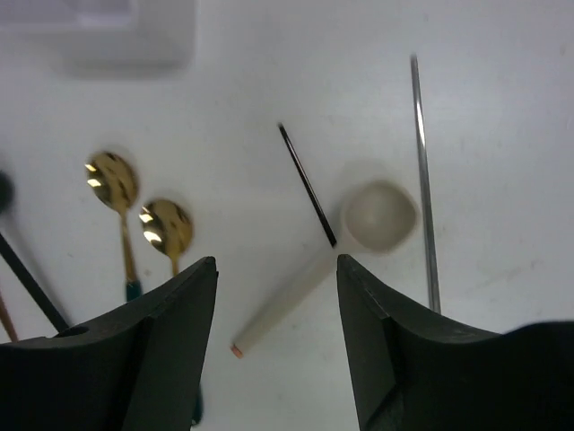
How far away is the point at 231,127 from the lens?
248mm

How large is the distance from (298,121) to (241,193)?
0.06 meters

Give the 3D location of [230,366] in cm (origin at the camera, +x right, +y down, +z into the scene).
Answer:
(-4.6, 11.7, 27.8)

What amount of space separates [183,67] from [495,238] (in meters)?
0.24

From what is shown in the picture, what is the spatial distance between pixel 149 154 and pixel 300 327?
0.556 ft

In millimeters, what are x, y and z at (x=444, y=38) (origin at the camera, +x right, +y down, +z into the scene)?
(97, -112, 219)

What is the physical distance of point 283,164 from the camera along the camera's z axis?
24.7 cm

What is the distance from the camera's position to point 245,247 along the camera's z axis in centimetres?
26.0

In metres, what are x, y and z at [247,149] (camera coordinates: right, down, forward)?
(-0.029, -0.048, 0.249)

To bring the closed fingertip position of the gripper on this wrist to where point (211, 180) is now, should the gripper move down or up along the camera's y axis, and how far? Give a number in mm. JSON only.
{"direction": "up", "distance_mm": 46}

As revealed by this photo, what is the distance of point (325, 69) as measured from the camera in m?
0.23

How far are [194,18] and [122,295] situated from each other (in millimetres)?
215

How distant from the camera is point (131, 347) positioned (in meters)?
0.07

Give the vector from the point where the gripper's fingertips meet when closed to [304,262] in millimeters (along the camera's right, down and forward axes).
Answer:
(16, 13, 106)

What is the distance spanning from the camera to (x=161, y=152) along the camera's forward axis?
0.850 feet

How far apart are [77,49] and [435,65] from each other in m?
0.24

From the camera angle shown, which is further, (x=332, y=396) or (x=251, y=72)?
(x=332, y=396)

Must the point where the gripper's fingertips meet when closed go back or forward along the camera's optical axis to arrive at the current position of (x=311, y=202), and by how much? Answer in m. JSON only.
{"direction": "forward", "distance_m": 0.099}

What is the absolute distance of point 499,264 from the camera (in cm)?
23.4

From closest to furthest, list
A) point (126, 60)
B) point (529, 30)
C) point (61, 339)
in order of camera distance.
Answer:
point (61, 339)
point (529, 30)
point (126, 60)

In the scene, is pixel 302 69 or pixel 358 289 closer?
pixel 358 289

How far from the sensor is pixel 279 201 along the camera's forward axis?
25.1 centimetres

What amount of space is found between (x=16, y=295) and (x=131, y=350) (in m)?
0.31

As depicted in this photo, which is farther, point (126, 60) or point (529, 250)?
point (126, 60)

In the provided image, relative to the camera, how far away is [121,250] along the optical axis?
0.28 meters

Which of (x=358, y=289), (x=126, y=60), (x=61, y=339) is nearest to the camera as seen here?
(x=61, y=339)

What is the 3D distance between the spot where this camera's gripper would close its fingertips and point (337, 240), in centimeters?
10.7
